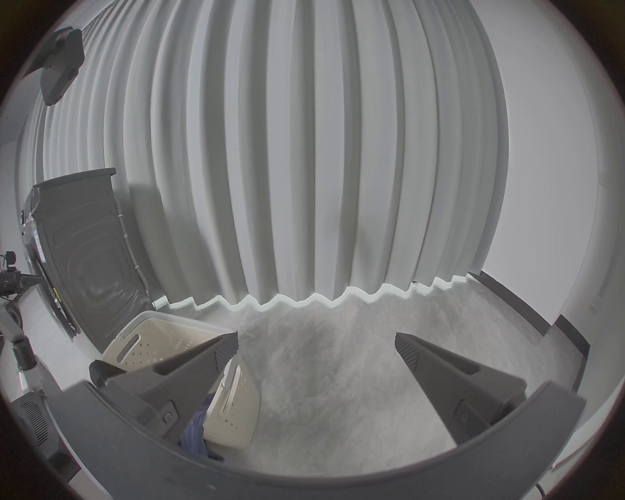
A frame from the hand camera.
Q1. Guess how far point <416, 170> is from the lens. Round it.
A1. 72 cm from the camera.

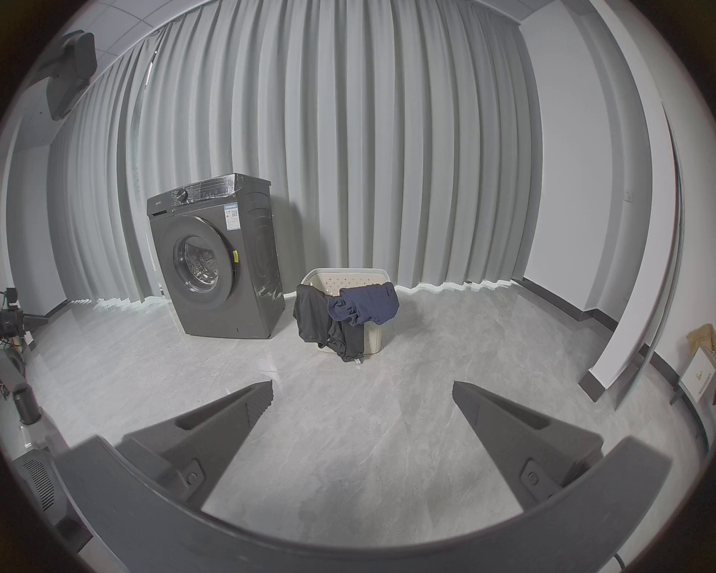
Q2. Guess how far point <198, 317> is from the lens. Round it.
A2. 91 cm from the camera.

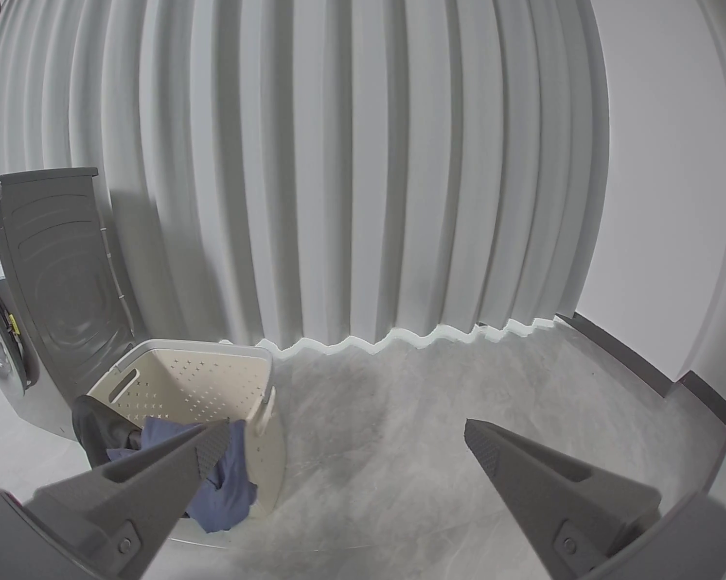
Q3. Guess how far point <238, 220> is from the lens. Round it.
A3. 85 cm from the camera.

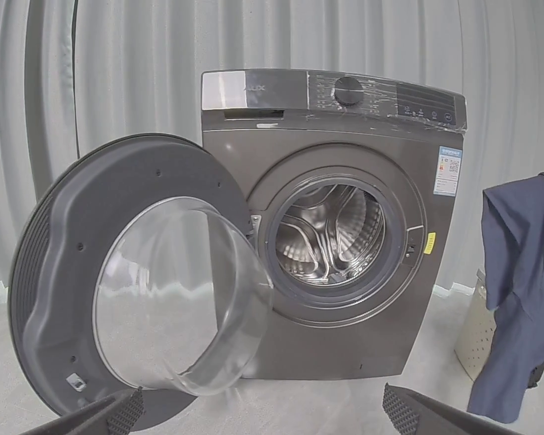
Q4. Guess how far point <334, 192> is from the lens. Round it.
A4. 61 cm from the camera.

